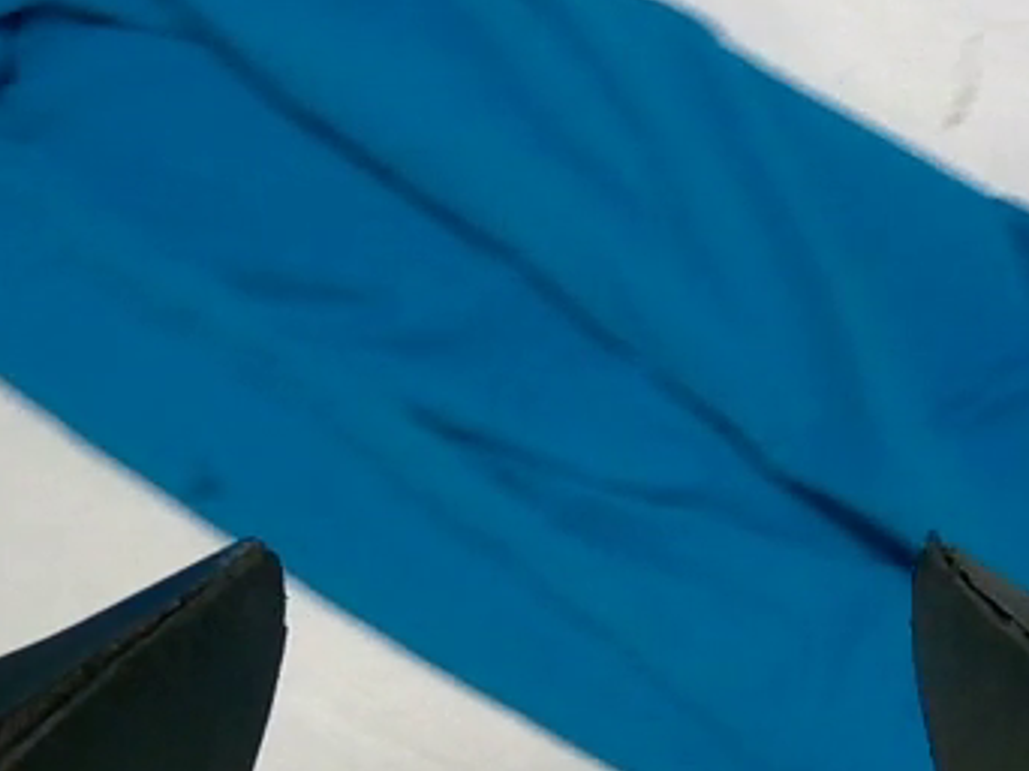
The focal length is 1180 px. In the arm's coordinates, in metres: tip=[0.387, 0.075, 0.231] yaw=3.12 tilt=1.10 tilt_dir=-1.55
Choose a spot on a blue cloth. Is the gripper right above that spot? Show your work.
Blue cloth: pixel (395, 233)
Where the gripper would land: (683, 643)
Offset right in the image ≈ -0.095 m
Offset up in the image ≈ 0.131 m
Image right, in the arm's axes = (cos(yaw), sin(yaw)) = (cos(3.12), sin(3.12)) = (-1.000, 0.022)
Image up, in the arm's axes = (-sin(yaw), cos(yaw)) = (-0.022, -1.000)
Move = offset right × image right + offset up × image up = -0.095 × (-1.000, 0.022) + 0.131 × (-0.022, -1.000) = (0.092, -0.133) m
Goal = tip + move = (0.387, 0.075) + (0.092, -0.133) = (0.479, -0.058) m
Length of the move = √(0.092² + (-0.133)²) = 0.162 m
Lined up (within 0.02 m)? 0.162 ≥ 0.02, so no
